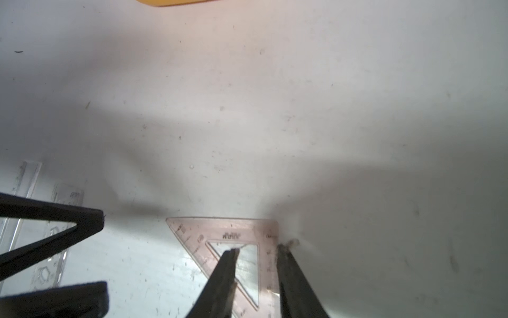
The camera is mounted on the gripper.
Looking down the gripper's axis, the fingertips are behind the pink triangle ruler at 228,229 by 29 mm.
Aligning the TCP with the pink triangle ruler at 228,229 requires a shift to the left.
